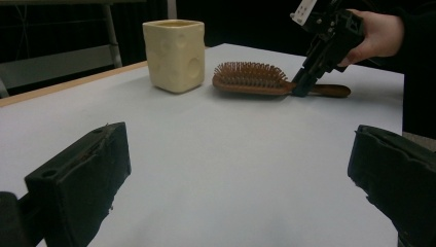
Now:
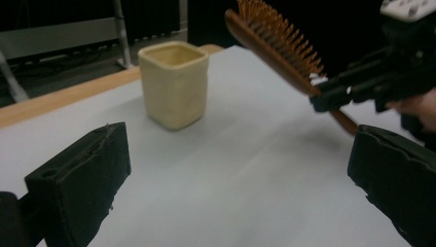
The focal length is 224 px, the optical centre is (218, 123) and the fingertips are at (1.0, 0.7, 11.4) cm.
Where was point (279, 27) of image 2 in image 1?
out of view
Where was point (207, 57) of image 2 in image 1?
[201, 24]
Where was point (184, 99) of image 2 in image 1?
[185, 60]
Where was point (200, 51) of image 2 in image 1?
[194, 22]
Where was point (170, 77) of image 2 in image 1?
[172, 36]
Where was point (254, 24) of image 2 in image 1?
out of view
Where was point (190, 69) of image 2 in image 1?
[189, 31]
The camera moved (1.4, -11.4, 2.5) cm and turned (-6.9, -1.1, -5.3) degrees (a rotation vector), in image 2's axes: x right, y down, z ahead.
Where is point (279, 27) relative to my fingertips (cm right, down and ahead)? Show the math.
Match in image 1: out of view, so can't triangulate
Depth by eye ≈ 23.4 cm
Right of the camera = (x - centre x) · depth / focal length = (279 - 218) · 23.4 / 224 = 6.4 cm
Down from the camera = (y - centre y) · depth / focal length = (27 - 123) · 23.4 / 224 = -10.0 cm
From the fingertips = (right, down, depth) - fingertips = (6.4, -10.0, 23.4) - (1.0, 0.7, 11.4) = (5.4, -10.7, 12.0) cm
Between the fingers? no
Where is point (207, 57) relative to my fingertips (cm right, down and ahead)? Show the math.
Match in image 1: (201, 24)
Lens distortion: small
With the camera's turn undone = (201, 24) rotated by (6.9, 1.1, 5.3) degrees = (215, -11)
Disparity in y = -11 - 57 = -68 px
Pixels from centre = -11 - 123 = -134 px
Depth = (focal length · move down - pixels from centre · move ahead) / disparity = (224 · (-11.4) - (-134) · 2.5) / (-68) = (-2553.6 - (-335)) / (-68) = -2218.6 / (-68) = 32.6 cm
Right of the camera = (x - centre x) · depth / focal length = (207 - 218) · 32.6 / 224 = -1.6 cm
Down from the camera = (y - centre y) · depth / focal length = (57 - 123) · 32.6 / 224 = -9.6 cm
From the fingertips = (right, down, depth) - fingertips = (-1.6, -9.6, 32.6) - (1.0, 0.7, 11.4) = (-2.6, -10.3, 21.2) cm
Between the fingers? no
